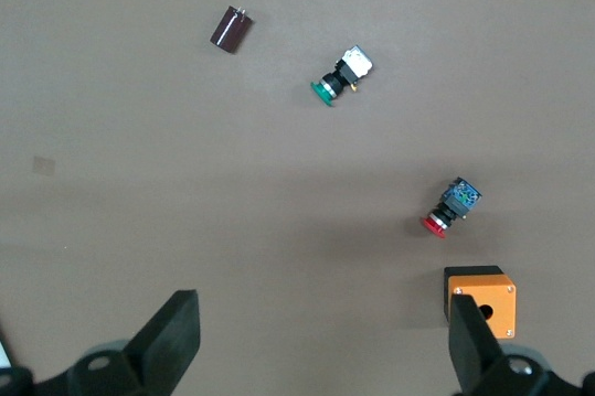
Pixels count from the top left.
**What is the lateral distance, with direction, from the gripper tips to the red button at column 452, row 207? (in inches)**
Right by 5.4 in

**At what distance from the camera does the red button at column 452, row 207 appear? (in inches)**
21.7 in

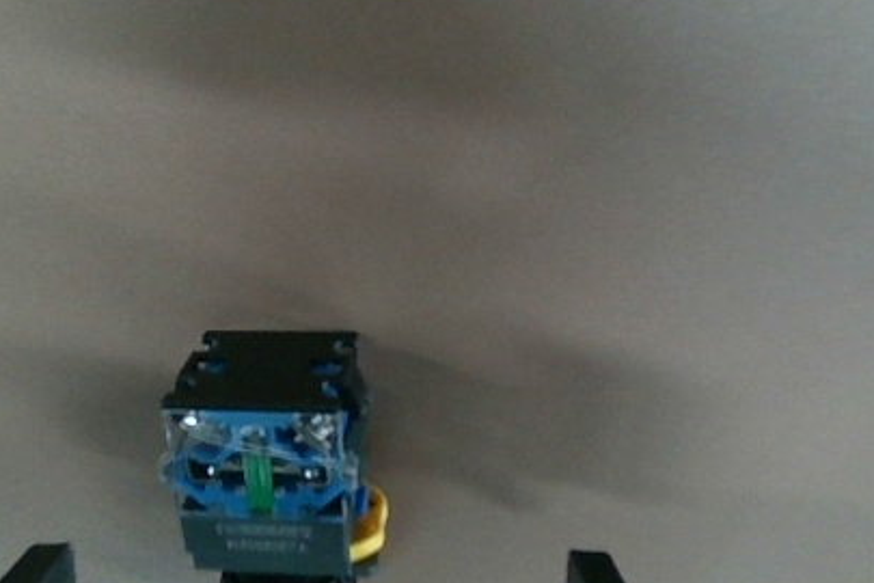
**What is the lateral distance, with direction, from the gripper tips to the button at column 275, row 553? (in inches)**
Left by 0.4 in

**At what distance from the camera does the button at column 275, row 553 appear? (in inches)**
6.3 in

